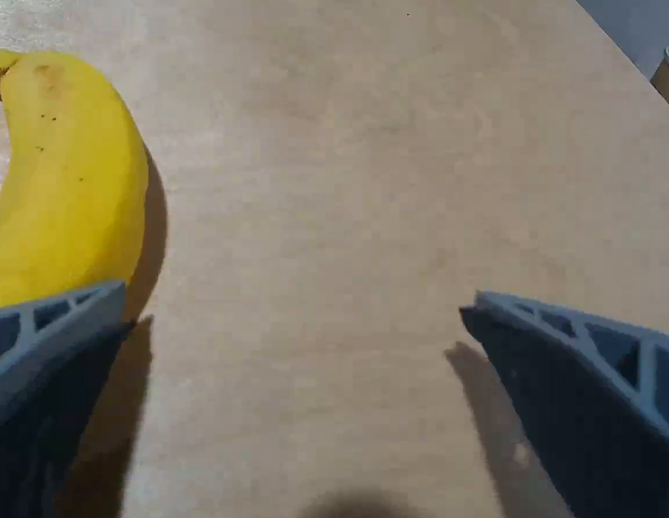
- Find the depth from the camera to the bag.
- I can't spot any bag.
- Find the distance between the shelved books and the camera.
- I can't find the shelved books in this picture.
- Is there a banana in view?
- yes
